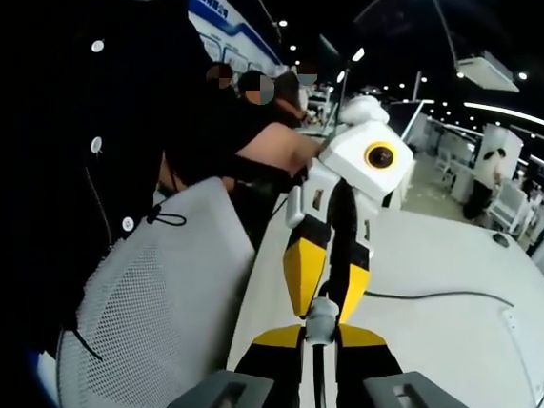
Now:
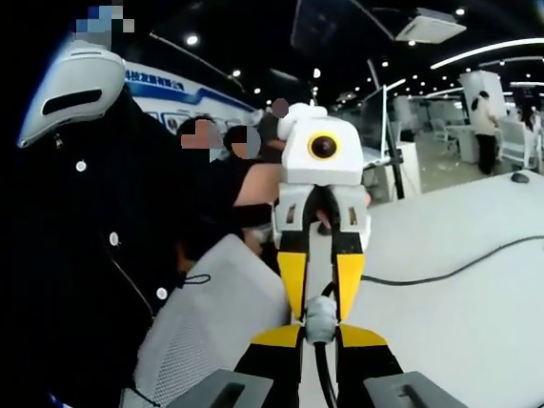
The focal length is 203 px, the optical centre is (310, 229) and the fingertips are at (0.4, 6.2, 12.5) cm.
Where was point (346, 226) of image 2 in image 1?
[361, 238]
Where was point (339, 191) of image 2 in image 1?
[361, 198]
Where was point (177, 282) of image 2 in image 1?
[148, 216]
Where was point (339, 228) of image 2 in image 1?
[355, 237]
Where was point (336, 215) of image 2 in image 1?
[354, 223]
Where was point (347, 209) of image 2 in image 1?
[363, 220]
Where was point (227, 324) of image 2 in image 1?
[186, 275]
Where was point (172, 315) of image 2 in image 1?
[132, 250]
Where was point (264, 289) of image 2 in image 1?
[232, 248]
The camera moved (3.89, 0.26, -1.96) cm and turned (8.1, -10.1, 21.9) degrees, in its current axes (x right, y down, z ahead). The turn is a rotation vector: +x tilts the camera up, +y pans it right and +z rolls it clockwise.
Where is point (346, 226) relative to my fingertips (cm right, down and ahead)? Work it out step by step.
Same point in image 1: (361, 238)
Lens distortion: small
Corrected for the turn = (361, 238) rotated by (-8.1, 10.1, -21.9) degrees = (406, 240)
Parallax in x = 406 - 346 = 60 px
Pixels from centre = 406 - 310 = 96 px
Depth = (focal length * move right - pixels from centre * move ahead) / parallax = (203 * 3.89 - 96 * (-1.96)) / 60 = (789.67 - (-188.16)) / 60 = 977.83 / 60 = 16.3 cm
Right of the camera = (x - centre x) * depth / focal length = (346 - 310) * 16.3 / 203 = 2.9 cm
Down from the camera = (y - centre y) * depth / focal length = (226 - 229) * 16.3 / 203 = -0.2 cm
From the fingertips = (right, down, depth) - fingertips = (2.9, -0.2, 16.3) - (0.4, 6.2, 12.5) = (2.5, -6.4, 3.8) cm
Between the fingers? no
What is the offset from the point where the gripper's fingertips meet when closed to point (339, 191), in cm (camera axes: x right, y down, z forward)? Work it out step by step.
Same point in image 1: (361, 198)
Lens distortion: small
Corrected for the turn = (361, 198) rotated by (-8.1, 10.1, -21.9) degrees = (388, 201)
Parallax in x = 388 - 339 = 49 px
Pixels from centre = 388 - 310 = 78 px
Depth = (focal length * move right - pixels from centre * move ahead) / parallax = (203 * 3.89 - 78 * (-1.96)) / 49 = (789.67 - (-152.88)) / 49 = 942.55 / 49 = 19.2 cm
Right of the camera = (x - centre x) * depth / focal length = (339 - 310) * 19.2 / 203 = 2.7 cm
Down from the camera = (y - centre y) * depth / focal length = (191 - 229) * 19.2 / 203 = -3.6 cm
From the fingertips = (right, down, depth) - fingertips = (2.7, -3.6, 19.2) - (0.4, 6.2, 12.5) = (2.3, -9.8, 6.7) cm
Between the fingers? no
